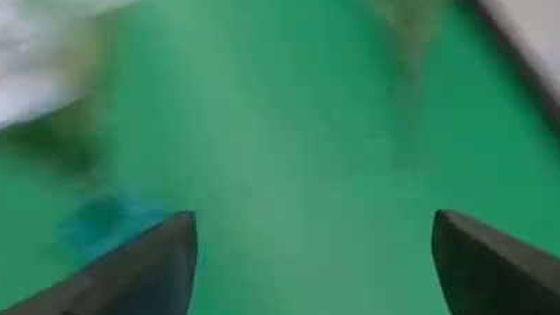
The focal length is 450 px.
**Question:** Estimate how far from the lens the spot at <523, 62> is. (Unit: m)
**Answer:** 0.51

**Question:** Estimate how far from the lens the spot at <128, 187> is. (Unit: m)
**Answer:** 0.44

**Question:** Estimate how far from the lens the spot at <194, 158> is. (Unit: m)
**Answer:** 0.45

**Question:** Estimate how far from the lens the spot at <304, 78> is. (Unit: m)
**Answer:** 0.49

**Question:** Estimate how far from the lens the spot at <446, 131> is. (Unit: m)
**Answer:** 0.48

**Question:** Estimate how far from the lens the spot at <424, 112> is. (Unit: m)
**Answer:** 0.49

